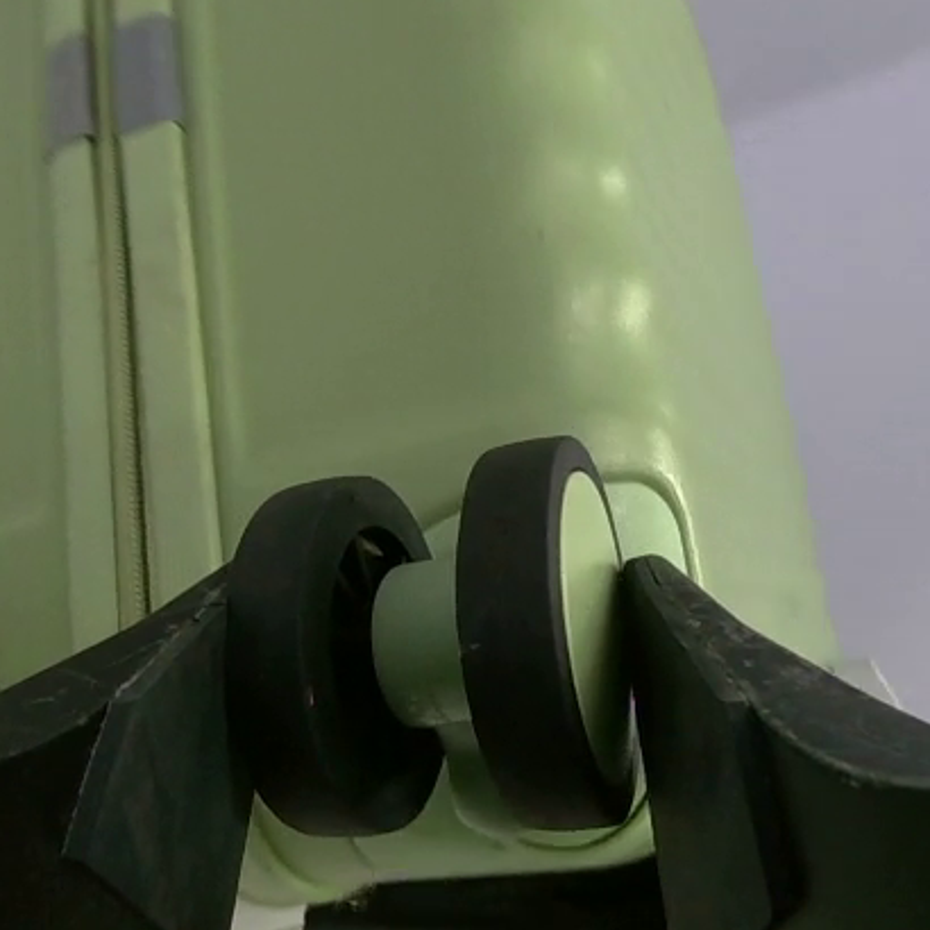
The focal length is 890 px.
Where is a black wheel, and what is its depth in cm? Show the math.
Location: (332, 761)
Endpoints: (318, 480), (342, 836)
Apparent span = √((342 - 318)² + (836 - 480)²) = 357 px
True span ≈ 5.1 cm
Depth = focal length × true span / apparent span = 890 × 5.1 / 357 = 12.7 cm
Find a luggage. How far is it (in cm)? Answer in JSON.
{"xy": [266, 205], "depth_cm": 21.2}
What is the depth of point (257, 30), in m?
0.221
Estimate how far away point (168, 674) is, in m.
0.103
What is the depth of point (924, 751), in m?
0.072
